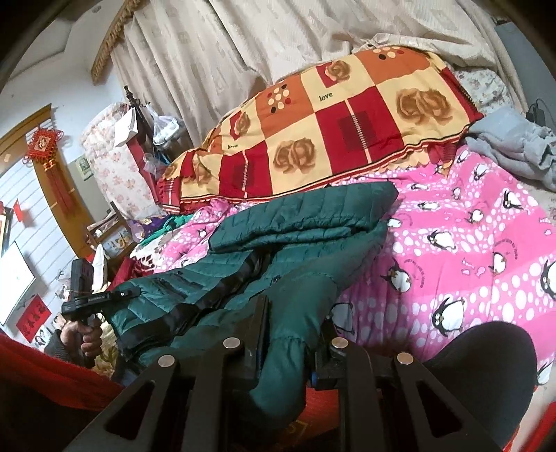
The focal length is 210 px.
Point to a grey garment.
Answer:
(514,146)

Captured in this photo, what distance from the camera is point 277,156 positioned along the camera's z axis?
837 millimetres

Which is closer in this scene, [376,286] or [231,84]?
[376,286]

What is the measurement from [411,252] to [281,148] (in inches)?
27.58

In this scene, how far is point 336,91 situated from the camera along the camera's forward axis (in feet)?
2.06

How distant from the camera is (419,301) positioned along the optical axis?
0.772 feet

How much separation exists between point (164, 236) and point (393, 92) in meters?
1.08

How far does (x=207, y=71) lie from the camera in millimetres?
984

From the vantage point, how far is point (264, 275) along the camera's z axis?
38.2 centimetres

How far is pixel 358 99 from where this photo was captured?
593mm

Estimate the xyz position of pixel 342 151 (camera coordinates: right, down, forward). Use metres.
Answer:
(0.213, -0.327, 0.668)

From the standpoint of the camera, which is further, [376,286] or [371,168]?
[371,168]

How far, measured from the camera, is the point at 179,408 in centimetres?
5.4

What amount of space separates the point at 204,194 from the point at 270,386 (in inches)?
37.93

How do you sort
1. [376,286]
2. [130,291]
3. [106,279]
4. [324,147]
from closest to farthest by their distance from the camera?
[376,286], [130,291], [324,147], [106,279]

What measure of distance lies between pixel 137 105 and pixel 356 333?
191.1cm

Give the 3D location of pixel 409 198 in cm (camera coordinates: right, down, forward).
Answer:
(31.0, -11.8, 44.5)

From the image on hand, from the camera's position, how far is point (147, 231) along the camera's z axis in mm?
883
